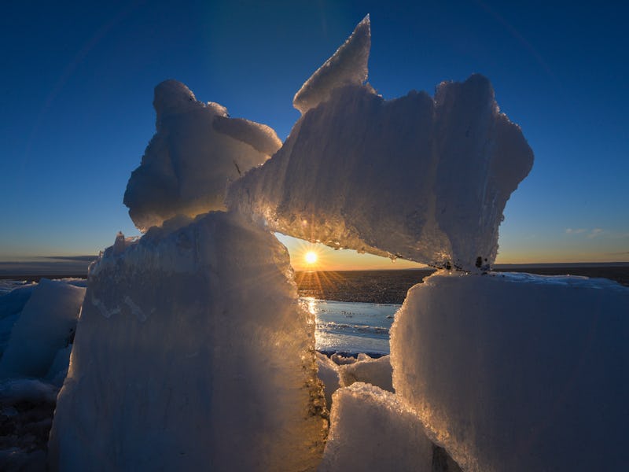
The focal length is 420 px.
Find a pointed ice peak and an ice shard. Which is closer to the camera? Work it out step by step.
Pointed ice peak: at (338, 69), depth ≈ 102.1 cm
Ice shard: at (395, 174), depth ≈ 87.1 cm
Depths: 87.1 < 102.1
Answer: ice shard
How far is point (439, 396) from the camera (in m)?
0.840
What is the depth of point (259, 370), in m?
0.979
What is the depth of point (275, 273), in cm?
109.8
